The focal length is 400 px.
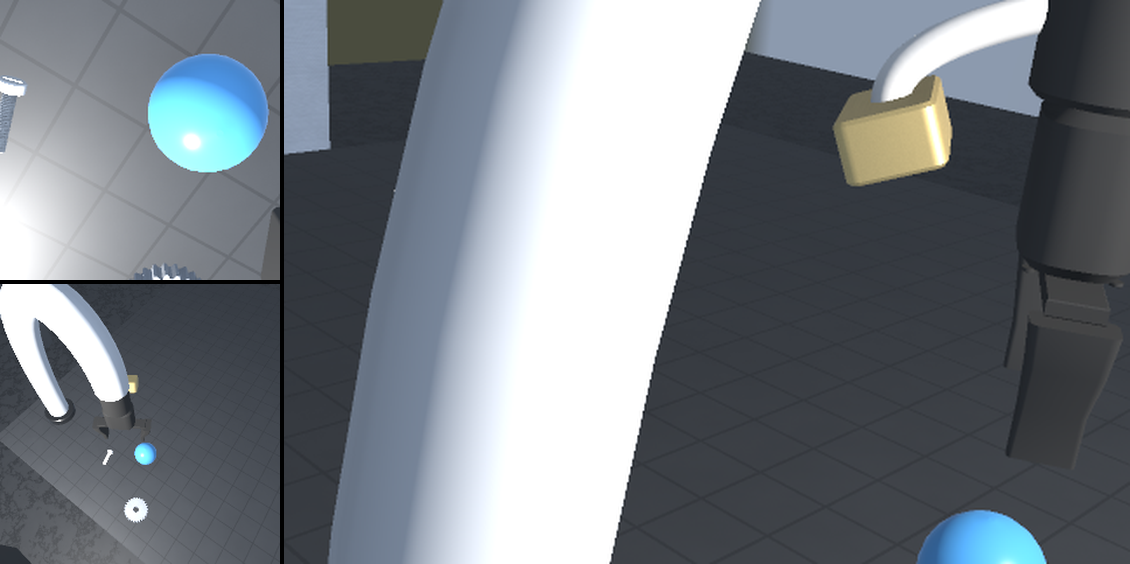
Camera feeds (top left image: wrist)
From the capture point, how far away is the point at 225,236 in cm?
25.6

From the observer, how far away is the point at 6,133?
21.5 centimetres

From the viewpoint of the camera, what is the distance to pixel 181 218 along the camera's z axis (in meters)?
0.250

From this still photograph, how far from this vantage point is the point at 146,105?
0.224 meters

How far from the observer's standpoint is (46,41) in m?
0.209

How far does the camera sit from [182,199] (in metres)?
0.246

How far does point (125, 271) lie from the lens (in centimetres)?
26.3
